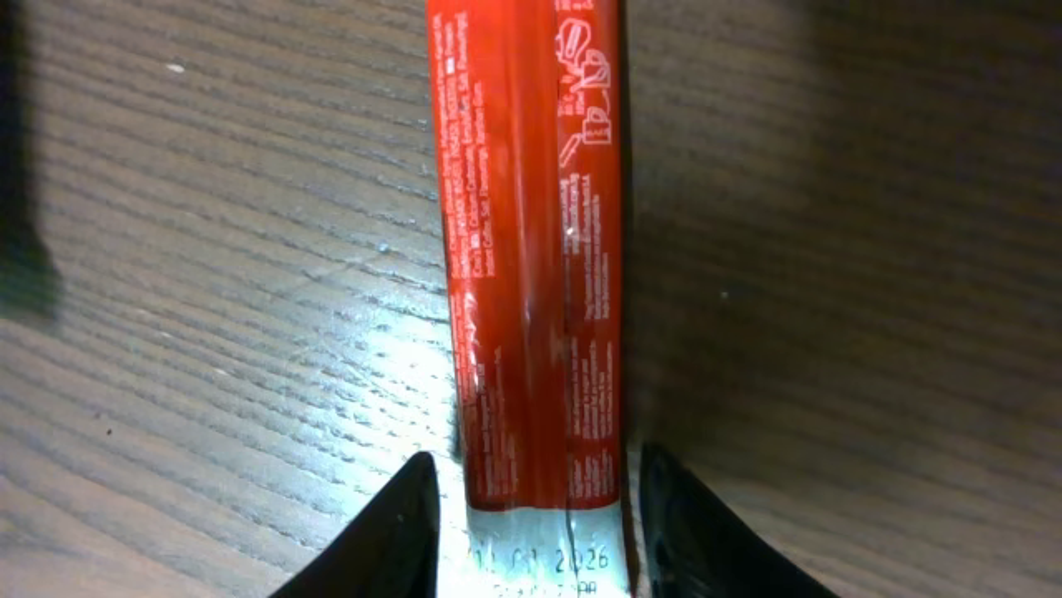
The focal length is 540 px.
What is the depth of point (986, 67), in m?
0.080
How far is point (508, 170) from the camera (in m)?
0.083
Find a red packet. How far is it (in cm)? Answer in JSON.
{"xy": [525, 55], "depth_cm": 8.1}
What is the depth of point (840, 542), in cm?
9.8
